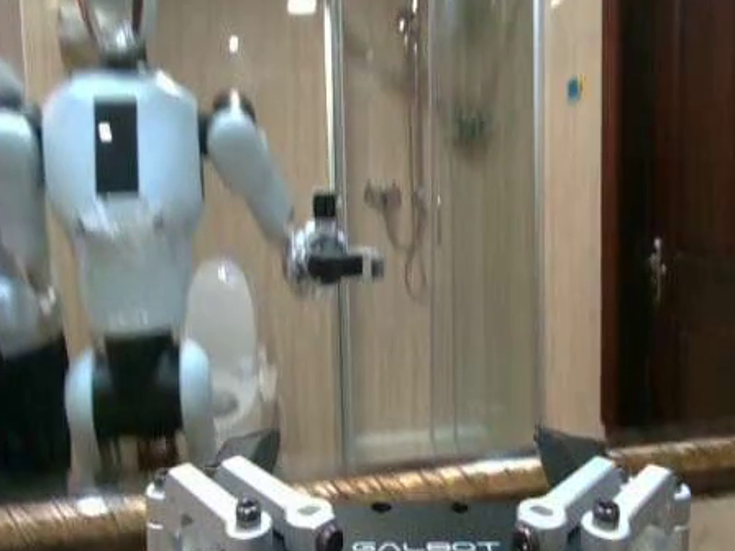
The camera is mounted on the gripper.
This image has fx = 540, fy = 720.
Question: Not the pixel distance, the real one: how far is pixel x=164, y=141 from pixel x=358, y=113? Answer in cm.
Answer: 165.0

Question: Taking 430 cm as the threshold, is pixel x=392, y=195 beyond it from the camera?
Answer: no

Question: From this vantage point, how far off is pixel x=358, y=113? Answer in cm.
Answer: 256.1

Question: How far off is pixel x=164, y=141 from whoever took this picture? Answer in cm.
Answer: 99.5

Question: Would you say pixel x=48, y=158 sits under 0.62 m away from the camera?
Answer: no

